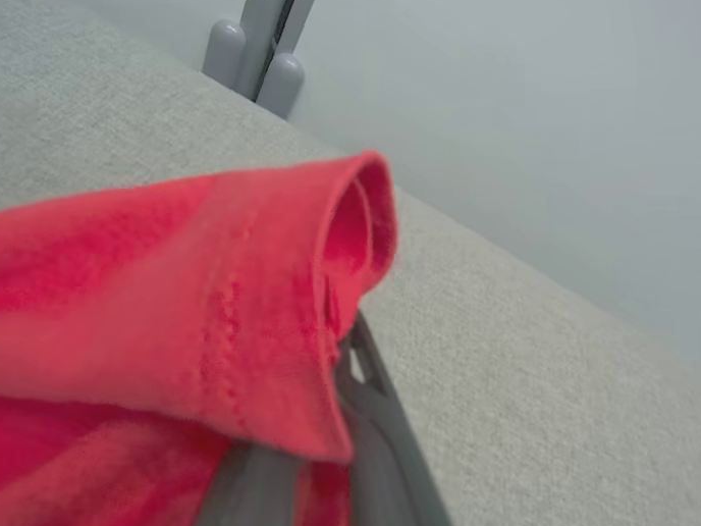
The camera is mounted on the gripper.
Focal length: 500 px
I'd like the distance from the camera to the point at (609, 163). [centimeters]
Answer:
50.6 cm
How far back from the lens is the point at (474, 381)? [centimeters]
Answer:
22.0 cm
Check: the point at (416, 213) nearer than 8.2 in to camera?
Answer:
no
